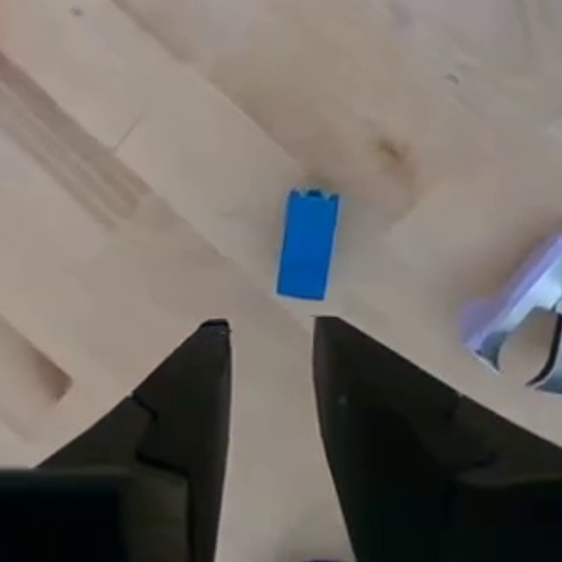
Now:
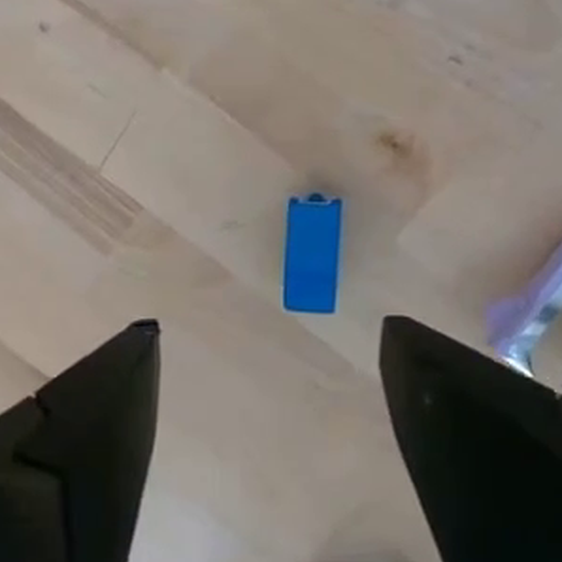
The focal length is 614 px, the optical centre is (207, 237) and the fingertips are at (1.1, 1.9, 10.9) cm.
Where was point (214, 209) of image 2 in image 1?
[218, 197]
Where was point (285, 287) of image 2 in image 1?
[280, 273]
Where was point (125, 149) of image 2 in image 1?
[140, 134]
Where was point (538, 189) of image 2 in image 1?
[515, 202]
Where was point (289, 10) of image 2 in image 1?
[307, 19]
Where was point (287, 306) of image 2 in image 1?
[280, 291]
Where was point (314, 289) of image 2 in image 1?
[306, 277]
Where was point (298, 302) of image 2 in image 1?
[291, 288]
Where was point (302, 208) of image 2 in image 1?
[302, 201]
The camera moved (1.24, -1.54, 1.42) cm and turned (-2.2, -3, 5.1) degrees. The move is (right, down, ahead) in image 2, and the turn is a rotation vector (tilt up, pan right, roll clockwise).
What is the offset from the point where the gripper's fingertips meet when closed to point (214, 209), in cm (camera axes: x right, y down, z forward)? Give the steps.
Same point in image 1: (218, 197)
Lens distortion: small
Corrected for the turn = (218, 197) rotated by (2.2, 3, -5.1) degrees = (246, 171)
Shift in y = 171 - 209 = -38 px
Pixels from centre = 171 - 237 = -66 px
Depth = (focal length · move down - pixels from centre · move ahead) / shift = (614 · (-1.54) - (-66) · 1.42) / (-38) = (-945.56 - (-93.72)) / (-38) = -851.84 / (-38) = 22.4 cm
Right of the camera = (x - centre x) · depth / focal length = (214 - 207) · 22.4 / 614 = 0.3 cm
Down from the camera = (y - centre y) · depth / focal length = (209 - 237) · 22.4 / 614 = -1.0 cm
From the fingertips = (right, down, depth) - fingertips = (0.3, -1.0, 22.4) - (1.1, 1.9, 10.9) = (-0.8, -2.9, 11.5) cm
If I closed now, would that point be between the fingertips? no
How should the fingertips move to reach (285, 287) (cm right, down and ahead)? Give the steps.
Same point in image 1: (280, 273)
Lens distortion: small
Corrected for the turn = (280, 273) rotated by (2.2, 3, -5.1) degrees = (315, 241)
Shift in y = 241 - 287 = -46 px
Pixels from centre = 241 - 237 = 4 px
Depth = (focal length · move down - pixels from centre · move ahead) / shift = (614 · (-1.54) - 4 · 1.42) / (-46) = (-945.56 - 5.68) / (-46) = -951.24 / (-46) = 20.7 cm
Right of the camera = (x - centre x) · depth / focal length = (285 - 207) · 20.7 / 614 = 2.6 cm
Down from the camera = (y - centre y) · depth / focal length = (287 - 237) · 20.7 / 614 = 1.7 cm
From the fingertips = (right, down, depth) - fingertips = (2.6, 1.7, 20.7) - (1.1, 1.9, 10.9) = (1.5, -0.2, 9.8) cm
If I closed now, would that point be between the fingertips? no
